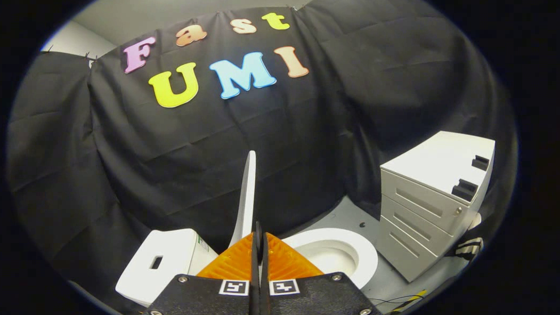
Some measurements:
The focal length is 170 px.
From the point at column 375, row 115 to the toilet seat at pixel column 364, row 251 it is 94.0 centimeters.
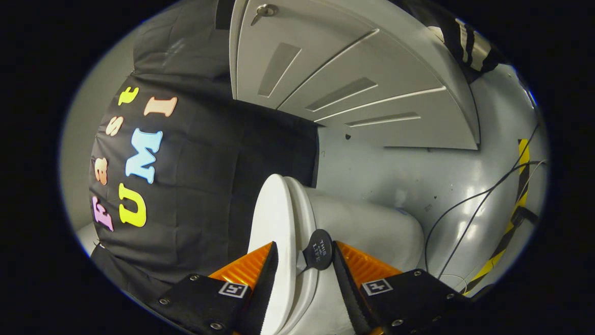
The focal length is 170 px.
From the point at column 441, row 156 to the point at column 274, row 145 it is 87.9 centimeters.
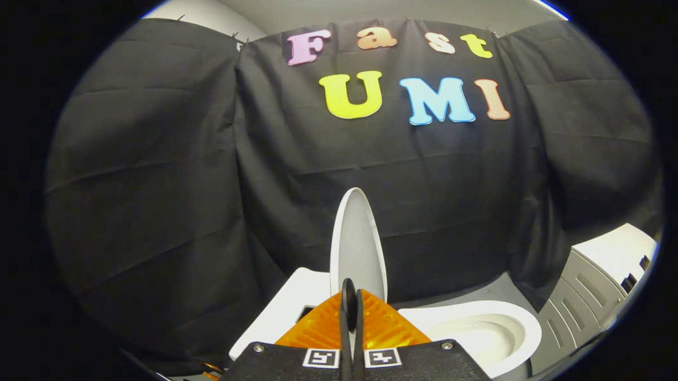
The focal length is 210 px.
From the point at column 430, row 228 to the point at column 513, row 275 it is 75.5 centimeters.
